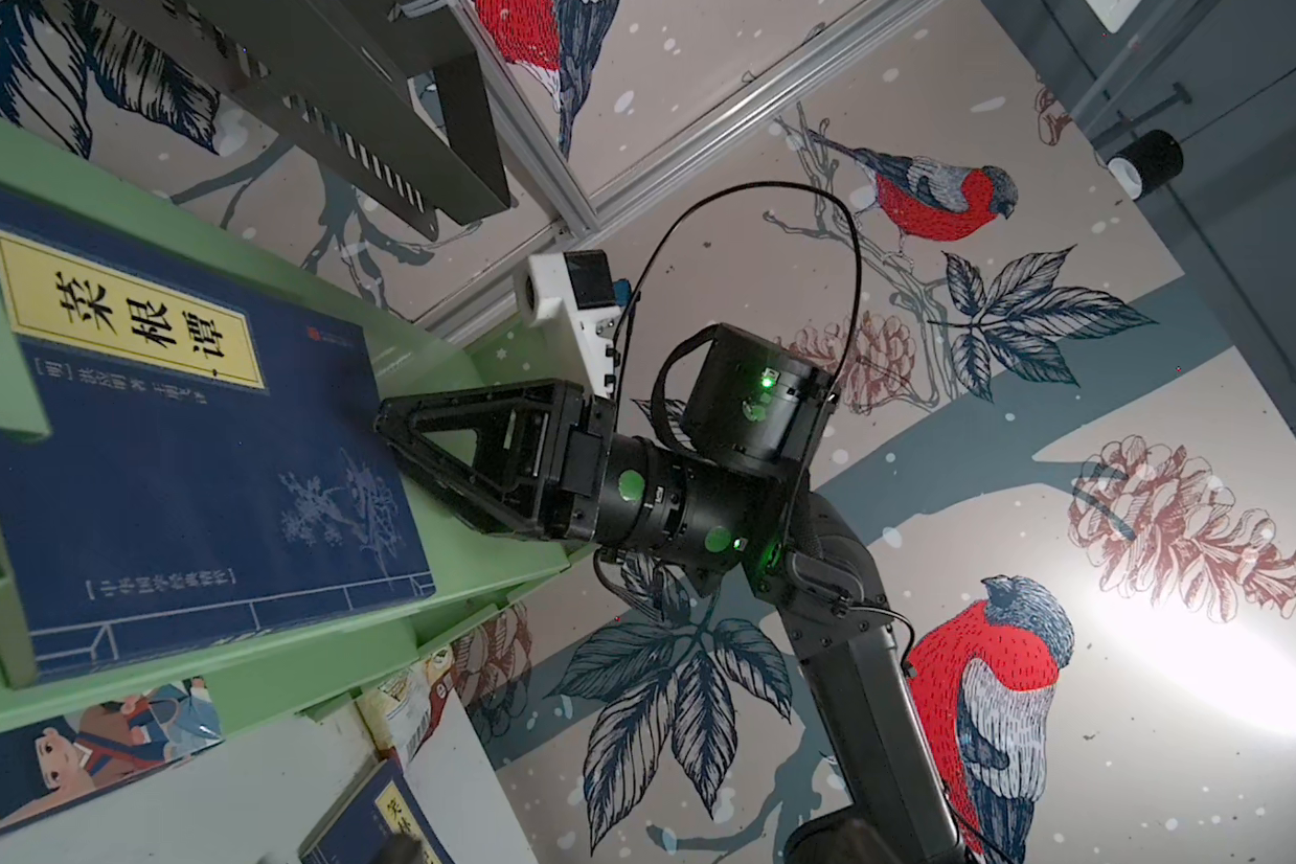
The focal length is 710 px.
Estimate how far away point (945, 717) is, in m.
0.801
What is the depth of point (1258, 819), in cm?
75.0
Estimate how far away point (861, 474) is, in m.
0.821
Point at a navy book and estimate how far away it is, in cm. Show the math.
Position in the image: (206, 513)
Opposite edges: (131, 238), (221, 641)
Span in the image = √((221 - 131)² + (641 - 238)²) = 413 px
Actual span ≈ 13.3 cm
Depth = focal length × actual span / span in the image = 710 × 13.3 / 413 = 22.9 cm
